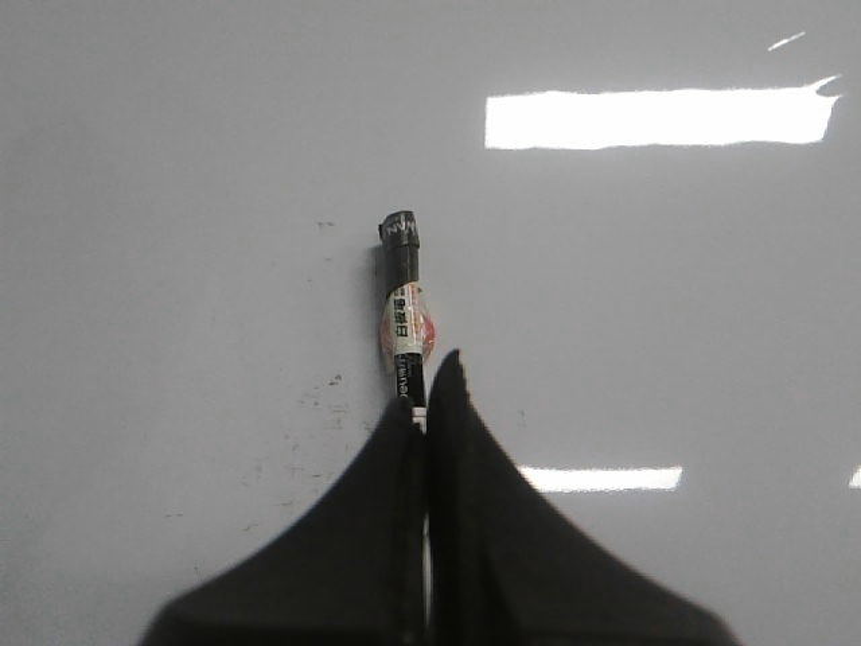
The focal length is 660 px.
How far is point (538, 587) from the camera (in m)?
0.06
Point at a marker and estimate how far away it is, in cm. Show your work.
Location: (408, 333)
Edges: (382, 321), (430, 320)
Size in the image = √((430 − 382)² + (321 − 320)²) = 48 px
True size ≈ 2.6 cm
Distance from the camera = focal length × true size / size in the image = 660 × 2.6 / 48 = 35.8 cm
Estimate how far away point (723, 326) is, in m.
0.37
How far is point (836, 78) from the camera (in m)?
0.42
